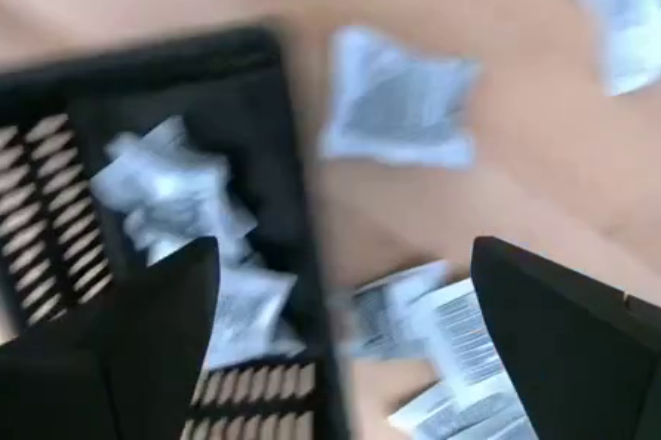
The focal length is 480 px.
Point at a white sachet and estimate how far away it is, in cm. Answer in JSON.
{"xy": [400, 89], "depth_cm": 17.4}
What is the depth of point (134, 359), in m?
0.065
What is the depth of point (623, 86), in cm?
17.5
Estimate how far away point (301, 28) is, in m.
0.181
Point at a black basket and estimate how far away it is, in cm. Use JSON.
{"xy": [28, 120], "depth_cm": 17.1}
